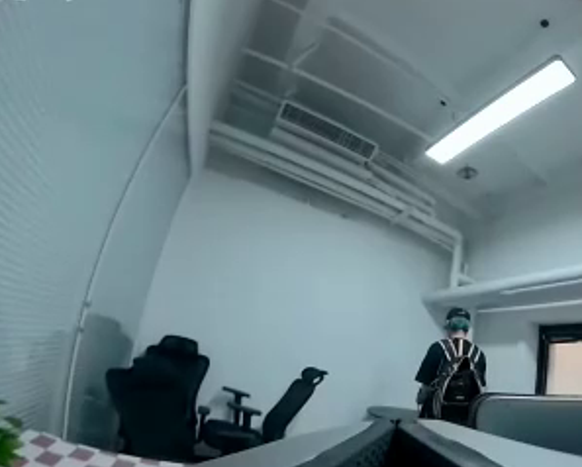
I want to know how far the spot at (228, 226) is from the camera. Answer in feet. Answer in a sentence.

The camera is separated from the spot at (228, 226) by 9.3 feet.

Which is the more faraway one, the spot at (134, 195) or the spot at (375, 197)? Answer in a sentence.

Given the spot at (134, 195) and the spot at (375, 197), the farther one from the lens is the spot at (375, 197).

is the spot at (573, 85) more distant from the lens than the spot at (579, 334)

No.

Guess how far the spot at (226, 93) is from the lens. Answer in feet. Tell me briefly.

The spot at (226, 93) is at a depth of 8.5 feet.

